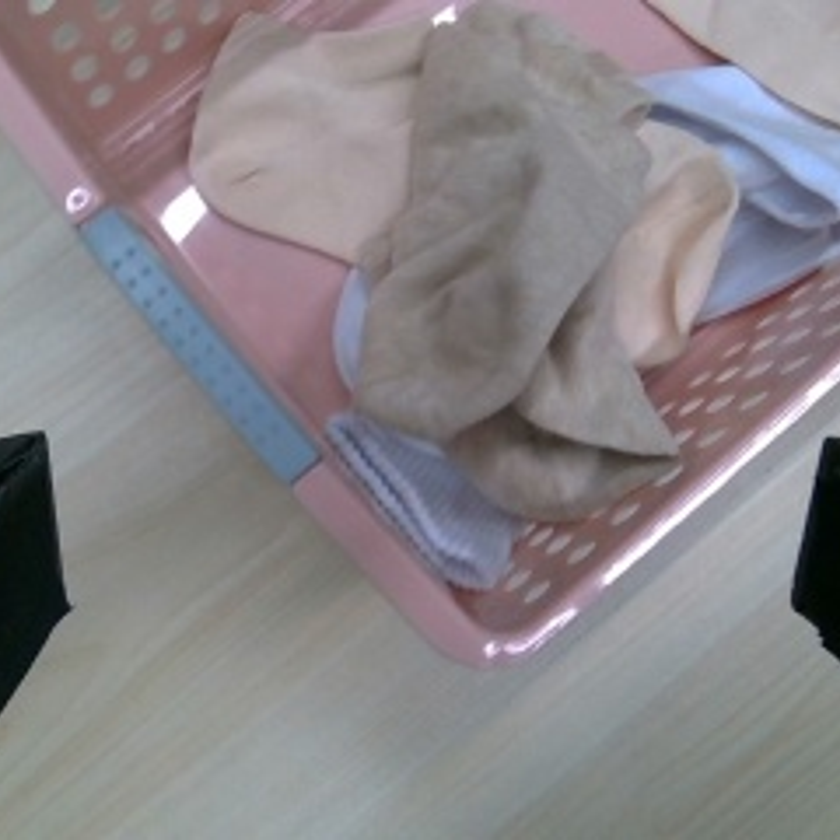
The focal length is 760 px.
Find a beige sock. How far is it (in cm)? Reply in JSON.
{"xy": [299, 162], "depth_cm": 26.2}
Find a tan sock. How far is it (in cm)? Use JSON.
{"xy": [530, 152], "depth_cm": 22.3}
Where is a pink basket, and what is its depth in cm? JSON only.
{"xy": [85, 68], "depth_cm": 22.8}
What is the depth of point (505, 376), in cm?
19.9
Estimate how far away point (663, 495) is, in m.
0.184
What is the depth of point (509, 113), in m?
0.237
